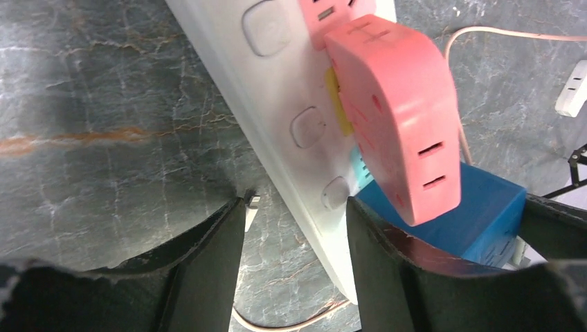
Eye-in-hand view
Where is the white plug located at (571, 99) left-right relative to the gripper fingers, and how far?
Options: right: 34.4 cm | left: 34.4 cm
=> right: 34.4 cm
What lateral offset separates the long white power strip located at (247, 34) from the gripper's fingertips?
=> left: 1.4 cm
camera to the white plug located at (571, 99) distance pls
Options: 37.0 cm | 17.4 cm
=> 37.0 cm
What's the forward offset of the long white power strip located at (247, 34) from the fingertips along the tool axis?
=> 1.2 cm
